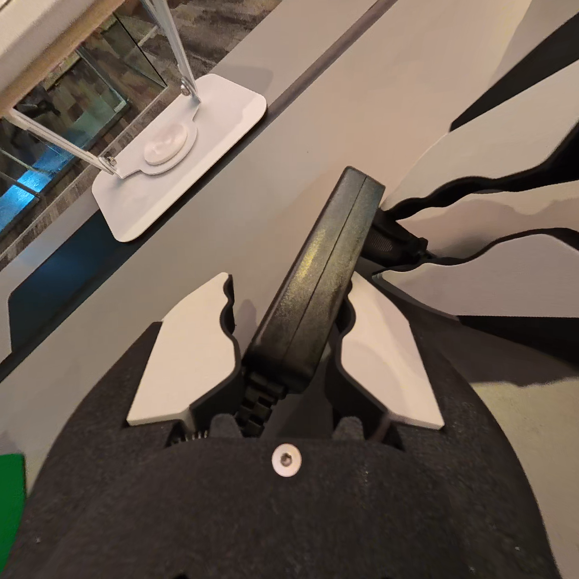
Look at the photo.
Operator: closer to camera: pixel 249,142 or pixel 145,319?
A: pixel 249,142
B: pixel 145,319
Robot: B: pixel 145,319
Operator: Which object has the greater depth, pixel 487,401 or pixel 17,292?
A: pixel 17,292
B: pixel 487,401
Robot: A: pixel 17,292
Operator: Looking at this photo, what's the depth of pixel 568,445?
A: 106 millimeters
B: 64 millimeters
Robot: A: 106 millimeters
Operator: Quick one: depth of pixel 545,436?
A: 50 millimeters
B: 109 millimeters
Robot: B: 109 millimeters
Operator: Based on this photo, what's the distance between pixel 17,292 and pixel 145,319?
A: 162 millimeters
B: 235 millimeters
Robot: B: 235 millimeters
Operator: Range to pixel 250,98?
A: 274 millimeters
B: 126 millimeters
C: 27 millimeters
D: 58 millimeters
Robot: A: 274 millimeters
